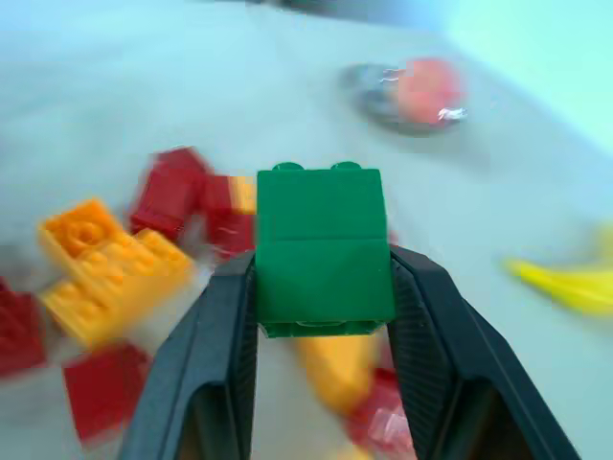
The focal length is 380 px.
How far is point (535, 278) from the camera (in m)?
0.269
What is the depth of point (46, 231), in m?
0.179
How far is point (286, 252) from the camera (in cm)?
8.9
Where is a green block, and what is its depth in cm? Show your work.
Pixel: (322, 251)
Edges: (321, 169), (326, 334)
Span in pixels = √((326 - 321)² + (334 - 169)²) = 165 px
True span ≈ 4.2 cm
Depth = focal length · true span / span in pixels = 380 · 4.2 / 165 = 9.7 cm
